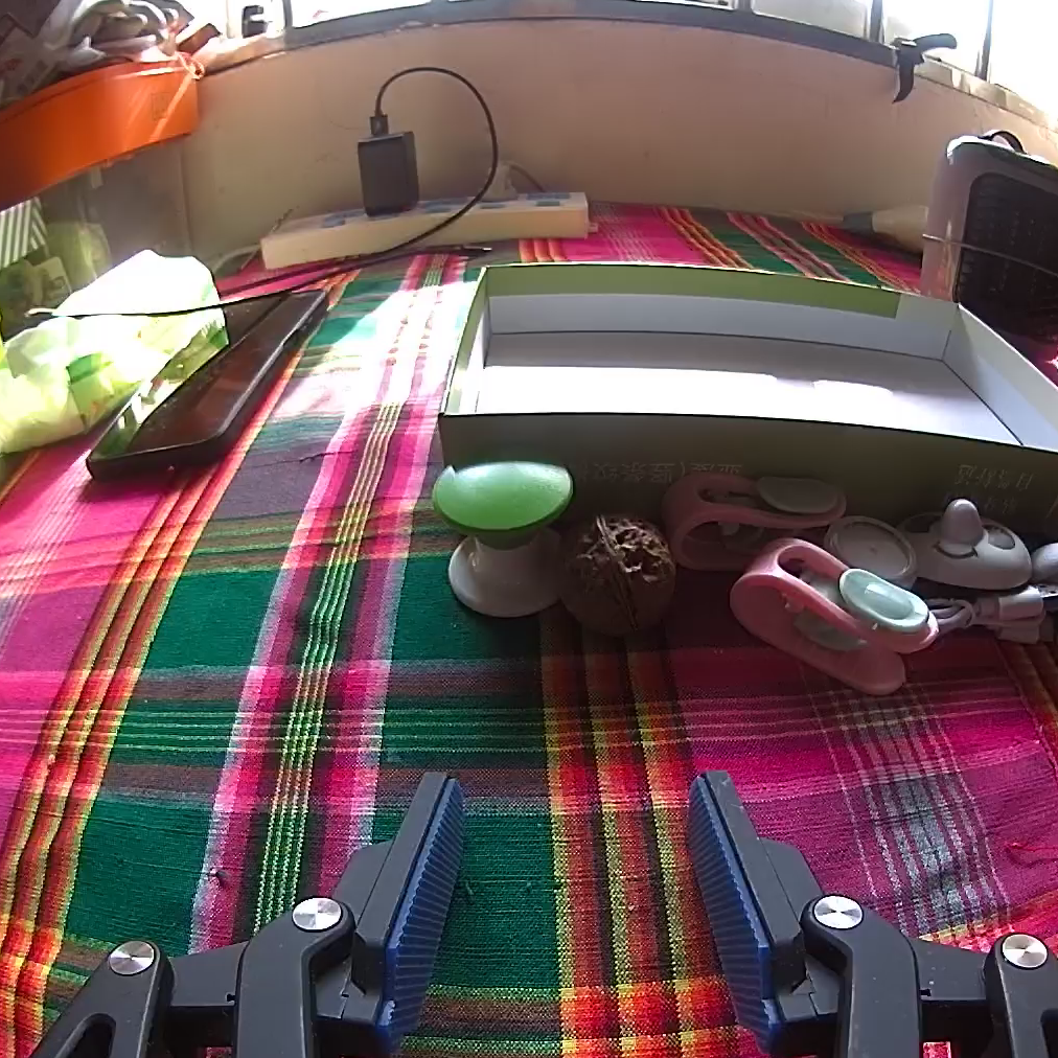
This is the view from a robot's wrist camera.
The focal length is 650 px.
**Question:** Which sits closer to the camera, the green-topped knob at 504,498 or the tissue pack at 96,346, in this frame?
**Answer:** green-topped knob

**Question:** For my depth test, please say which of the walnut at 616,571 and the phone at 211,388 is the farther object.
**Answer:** phone

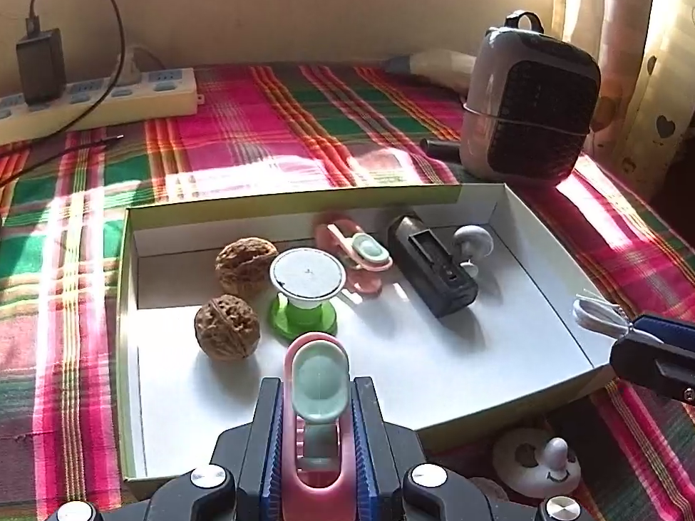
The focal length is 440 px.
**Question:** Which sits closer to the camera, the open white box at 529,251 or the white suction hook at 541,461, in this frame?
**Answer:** white suction hook

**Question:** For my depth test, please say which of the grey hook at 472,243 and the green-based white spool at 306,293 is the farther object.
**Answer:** grey hook

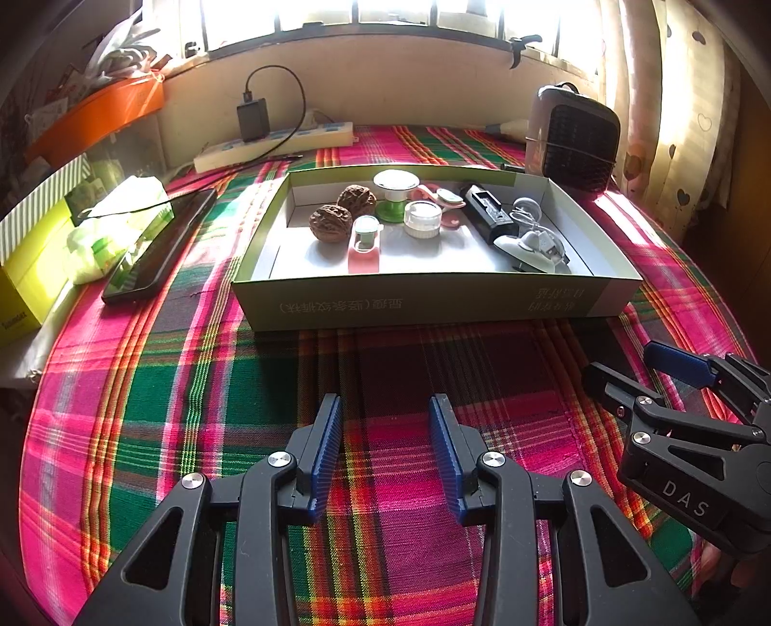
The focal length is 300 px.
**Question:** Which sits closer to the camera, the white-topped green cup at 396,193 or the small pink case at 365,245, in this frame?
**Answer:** small pink case

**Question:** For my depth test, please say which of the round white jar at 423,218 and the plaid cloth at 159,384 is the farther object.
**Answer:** round white jar

